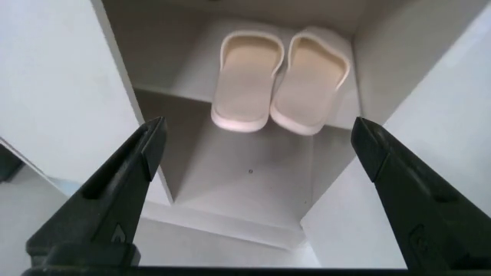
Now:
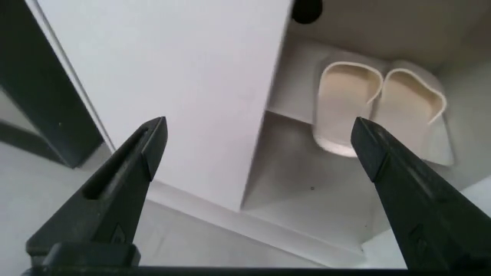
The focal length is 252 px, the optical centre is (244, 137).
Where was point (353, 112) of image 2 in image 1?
[257, 85]
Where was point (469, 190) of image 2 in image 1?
hidden
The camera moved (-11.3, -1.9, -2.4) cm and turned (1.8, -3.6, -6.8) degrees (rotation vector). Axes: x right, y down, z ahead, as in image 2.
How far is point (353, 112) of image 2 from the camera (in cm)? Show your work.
Match in image 1: (257, 85)
Lens distortion: small
Corrected for the turn = (257, 85) rotated by (-1.8, 3.6, 6.8) degrees = (278, 96)
Disparity in x = 278 - 353 = -75 px
Pixels from centre = 278 - 244 = 34 px
Depth = (focal length * move right - pixels from centre * move ahead) / disparity = (252 * (-11.3) - 34 * (-2.4)) / (-75) = (-2847.6 - (-81.6)) / (-75) = -2766 / (-75) = 36.9 cm
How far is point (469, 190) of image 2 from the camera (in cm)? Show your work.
Match in image 1: hidden, so can't triangulate
Depth by eye ~ 31.0 cm
